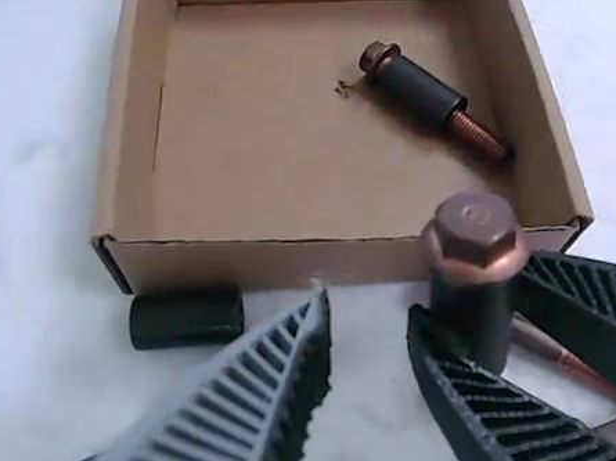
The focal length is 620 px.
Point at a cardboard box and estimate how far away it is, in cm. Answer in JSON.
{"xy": [254, 179], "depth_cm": 24.2}
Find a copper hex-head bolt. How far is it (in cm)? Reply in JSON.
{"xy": [432, 103], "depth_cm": 25.1}
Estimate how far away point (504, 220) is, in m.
0.115
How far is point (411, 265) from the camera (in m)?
0.212
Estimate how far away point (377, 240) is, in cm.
19.6
